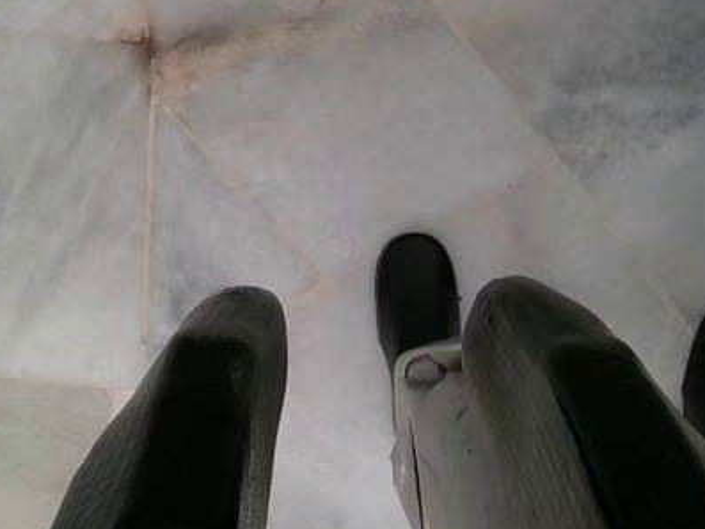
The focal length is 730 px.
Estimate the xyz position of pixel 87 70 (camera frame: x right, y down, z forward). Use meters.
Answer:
(-0.243, -0.179, 0.652)

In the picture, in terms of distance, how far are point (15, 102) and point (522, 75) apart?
463 mm

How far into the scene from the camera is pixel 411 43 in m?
0.635

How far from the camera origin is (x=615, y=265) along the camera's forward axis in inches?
25.39

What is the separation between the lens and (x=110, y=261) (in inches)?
26.20

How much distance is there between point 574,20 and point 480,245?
210 millimetres

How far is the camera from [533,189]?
2.107ft

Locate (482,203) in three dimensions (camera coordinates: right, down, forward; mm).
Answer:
(114, -54, 645)

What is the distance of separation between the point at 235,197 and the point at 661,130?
1.242 feet

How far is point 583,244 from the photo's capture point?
0.644m

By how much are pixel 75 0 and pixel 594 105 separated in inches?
18.66

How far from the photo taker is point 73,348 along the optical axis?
67.4 centimetres

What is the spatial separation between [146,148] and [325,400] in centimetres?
28.3

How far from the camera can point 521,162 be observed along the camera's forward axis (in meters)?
0.640

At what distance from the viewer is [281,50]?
641 millimetres

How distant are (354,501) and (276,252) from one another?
24.1cm

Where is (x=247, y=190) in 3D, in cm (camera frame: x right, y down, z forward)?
(-9.5, -6.7, 65.2)

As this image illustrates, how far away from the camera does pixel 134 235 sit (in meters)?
0.662
